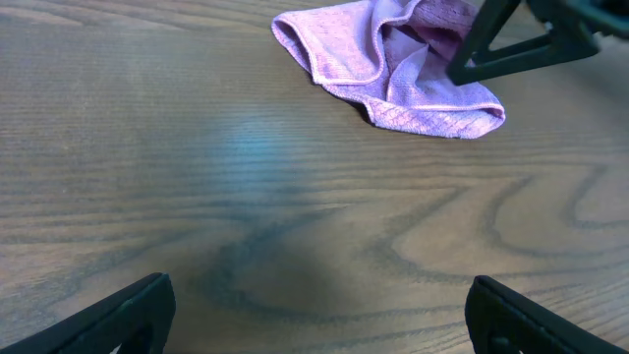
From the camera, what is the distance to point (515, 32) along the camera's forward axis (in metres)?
0.420

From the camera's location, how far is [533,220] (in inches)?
10.59

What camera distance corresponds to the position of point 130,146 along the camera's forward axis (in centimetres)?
20.9

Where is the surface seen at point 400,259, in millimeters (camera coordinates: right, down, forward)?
(58, 56, 220)

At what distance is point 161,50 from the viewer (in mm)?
253

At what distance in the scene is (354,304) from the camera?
0.646 feet

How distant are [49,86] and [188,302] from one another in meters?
0.175

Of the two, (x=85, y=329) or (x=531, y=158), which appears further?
(x=531, y=158)

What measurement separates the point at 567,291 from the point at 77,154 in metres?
0.361

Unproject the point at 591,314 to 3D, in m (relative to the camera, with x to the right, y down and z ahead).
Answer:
(0.207, 0.103, 0.239)

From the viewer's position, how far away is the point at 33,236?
170mm

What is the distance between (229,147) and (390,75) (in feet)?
0.547

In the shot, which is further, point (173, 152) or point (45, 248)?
point (173, 152)

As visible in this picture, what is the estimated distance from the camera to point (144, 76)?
0.779ft

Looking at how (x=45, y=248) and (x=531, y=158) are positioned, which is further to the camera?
(x=531, y=158)

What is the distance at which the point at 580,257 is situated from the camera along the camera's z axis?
0.263m

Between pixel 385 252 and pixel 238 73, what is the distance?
182 mm
